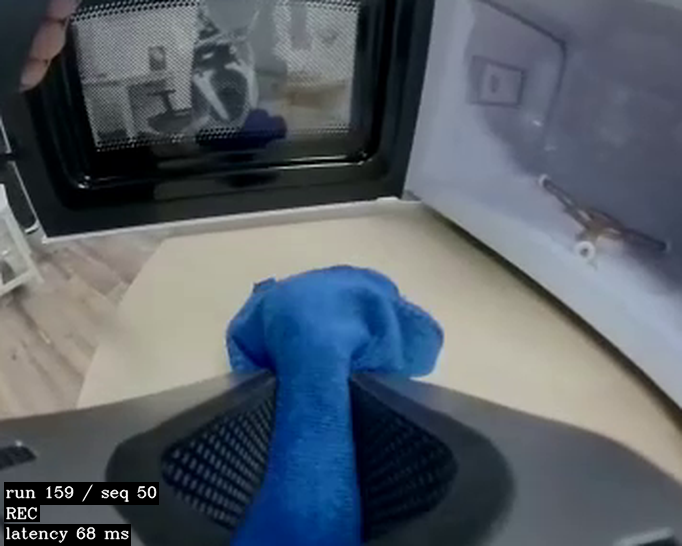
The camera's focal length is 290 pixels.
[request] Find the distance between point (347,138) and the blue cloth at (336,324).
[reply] approx. 0.190 m
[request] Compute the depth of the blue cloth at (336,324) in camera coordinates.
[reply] approx. 0.112 m
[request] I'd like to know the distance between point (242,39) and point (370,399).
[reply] approx. 0.234 m
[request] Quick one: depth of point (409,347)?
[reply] approx. 0.129 m
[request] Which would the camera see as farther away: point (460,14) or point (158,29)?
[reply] point (460,14)
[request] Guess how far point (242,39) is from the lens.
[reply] approx. 0.160 m
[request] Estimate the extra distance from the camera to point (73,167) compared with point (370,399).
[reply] approx. 0.065 m
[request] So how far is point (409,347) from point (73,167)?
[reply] approx. 0.265 m
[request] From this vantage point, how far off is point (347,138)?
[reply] approx. 0.241 m
